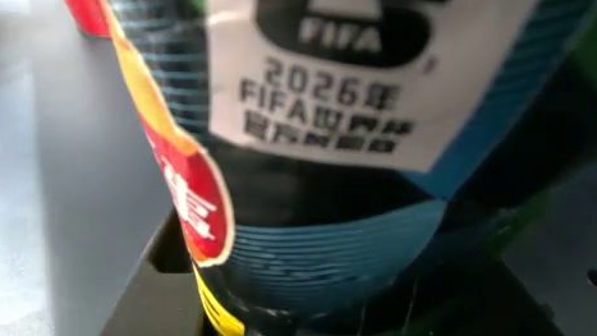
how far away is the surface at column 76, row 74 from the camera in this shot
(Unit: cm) Approximately 31.4 cm
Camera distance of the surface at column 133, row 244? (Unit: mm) Approximately 228 mm
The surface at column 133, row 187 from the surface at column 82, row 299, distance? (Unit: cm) Approximately 7.2 cm
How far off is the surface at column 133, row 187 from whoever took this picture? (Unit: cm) Approximately 25.2 cm
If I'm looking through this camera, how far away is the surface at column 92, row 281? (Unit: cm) Approximately 21.3 cm
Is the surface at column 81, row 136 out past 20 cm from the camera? Yes
